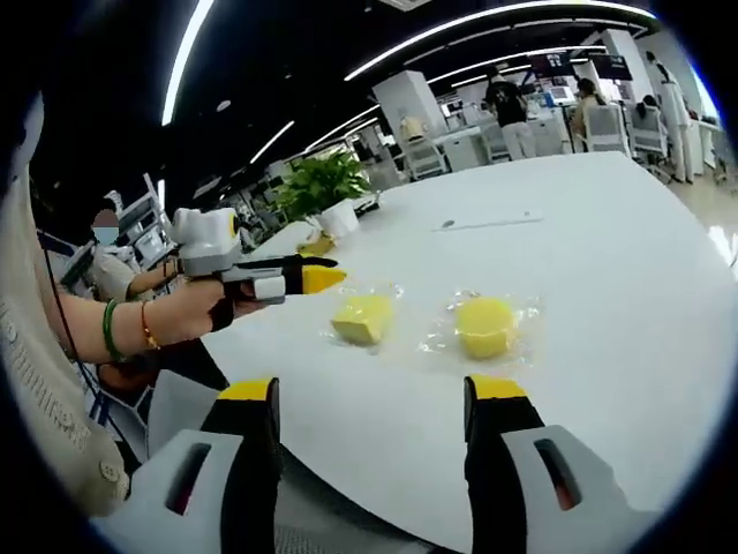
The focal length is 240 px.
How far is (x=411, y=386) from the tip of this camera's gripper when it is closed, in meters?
0.178

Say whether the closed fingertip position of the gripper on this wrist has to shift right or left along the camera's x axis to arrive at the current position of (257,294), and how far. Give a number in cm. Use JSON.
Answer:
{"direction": "left", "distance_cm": 12.9}

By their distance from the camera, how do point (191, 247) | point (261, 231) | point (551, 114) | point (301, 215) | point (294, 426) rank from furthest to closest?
point (261, 231)
point (551, 114)
point (301, 215)
point (294, 426)
point (191, 247)

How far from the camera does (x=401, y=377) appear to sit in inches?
11.66

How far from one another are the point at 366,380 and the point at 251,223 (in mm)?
6202

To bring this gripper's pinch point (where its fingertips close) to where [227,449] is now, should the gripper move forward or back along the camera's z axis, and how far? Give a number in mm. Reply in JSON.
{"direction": "back", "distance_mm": 78}

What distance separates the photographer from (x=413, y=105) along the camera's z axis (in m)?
4.483

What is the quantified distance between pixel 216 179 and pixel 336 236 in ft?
18.314

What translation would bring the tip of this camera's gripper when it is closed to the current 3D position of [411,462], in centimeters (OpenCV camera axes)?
(3.0, 13.9, 6.4)

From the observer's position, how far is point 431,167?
3.086 m

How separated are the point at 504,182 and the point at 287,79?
3970mm

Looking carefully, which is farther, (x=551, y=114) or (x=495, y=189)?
(x=551, y=114)

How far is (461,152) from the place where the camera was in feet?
8.948

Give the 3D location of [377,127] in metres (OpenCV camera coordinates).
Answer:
(0.168, -3.547, 5.189)

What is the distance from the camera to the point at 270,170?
5.369 meters

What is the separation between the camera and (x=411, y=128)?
14.724 ft

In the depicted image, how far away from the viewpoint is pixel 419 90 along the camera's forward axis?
14.161ft

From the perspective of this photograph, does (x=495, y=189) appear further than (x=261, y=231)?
No

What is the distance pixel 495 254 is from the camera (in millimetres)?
416

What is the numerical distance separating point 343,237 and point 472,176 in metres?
0.596

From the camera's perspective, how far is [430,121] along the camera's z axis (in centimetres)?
456.2

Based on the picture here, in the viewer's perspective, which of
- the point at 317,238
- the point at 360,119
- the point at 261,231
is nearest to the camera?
the point at 317,238

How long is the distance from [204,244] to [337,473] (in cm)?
29.1

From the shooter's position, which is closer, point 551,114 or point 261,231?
point 551,114

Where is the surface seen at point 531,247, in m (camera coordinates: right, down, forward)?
(0.297, -0.047, 0.379)

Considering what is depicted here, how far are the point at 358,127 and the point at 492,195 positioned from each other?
569.9 centimetres

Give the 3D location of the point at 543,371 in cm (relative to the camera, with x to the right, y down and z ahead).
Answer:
(19.0, 10.8, 20.2)
